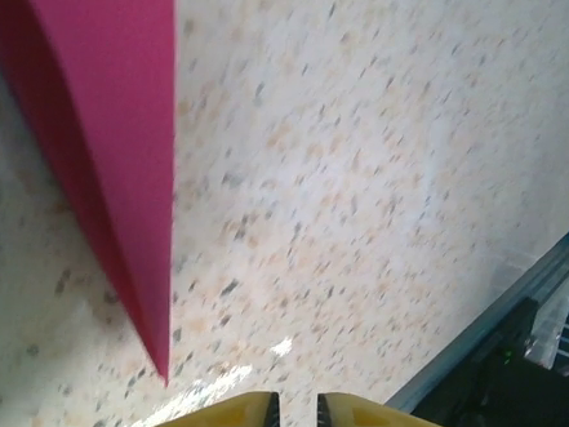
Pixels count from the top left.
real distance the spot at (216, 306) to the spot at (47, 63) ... 0.070 metres
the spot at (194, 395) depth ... 0.129 metres
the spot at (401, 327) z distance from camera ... 0.222 metres
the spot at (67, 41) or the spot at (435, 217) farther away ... the spot at (435, 217)
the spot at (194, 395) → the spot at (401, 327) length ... 0.120 metres
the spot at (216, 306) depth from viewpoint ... 0.126 metres
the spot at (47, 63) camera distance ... 0.076 metres
